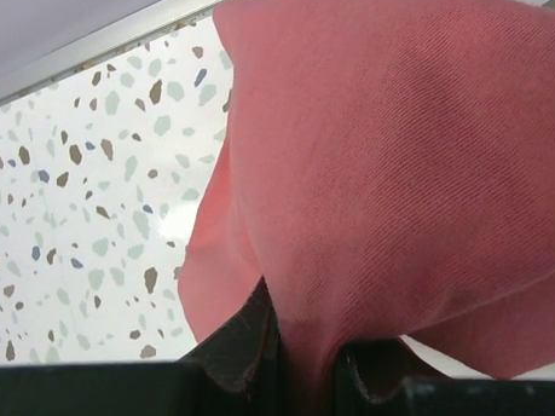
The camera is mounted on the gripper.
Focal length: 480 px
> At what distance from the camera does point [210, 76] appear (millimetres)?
Looks like 382 mm.
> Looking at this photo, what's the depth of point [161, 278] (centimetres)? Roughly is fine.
Maybe 43 cm.
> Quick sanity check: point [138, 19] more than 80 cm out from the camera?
no
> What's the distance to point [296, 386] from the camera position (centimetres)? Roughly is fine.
Estimated at 9 cm.
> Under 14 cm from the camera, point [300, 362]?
yes
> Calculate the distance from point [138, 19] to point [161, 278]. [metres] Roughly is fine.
My estimate is 0.22 m.
